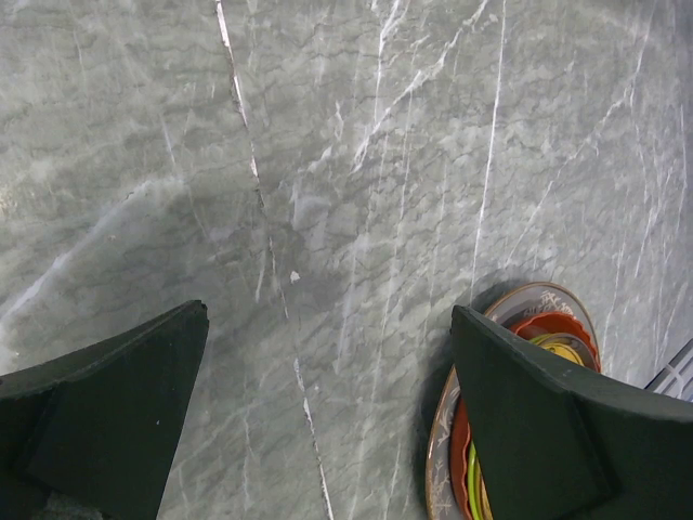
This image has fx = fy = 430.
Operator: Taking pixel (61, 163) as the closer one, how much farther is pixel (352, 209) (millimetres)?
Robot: Pixel (352, 209) sits deeper in the scene than pixel (61, 163), by 77 mm.
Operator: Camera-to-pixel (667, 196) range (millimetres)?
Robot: Judging by eye, pixel (667, 196) is 493 mm from the camera.
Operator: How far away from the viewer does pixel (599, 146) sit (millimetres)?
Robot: Pixel (599, 146) is at a depth of 389 mm.
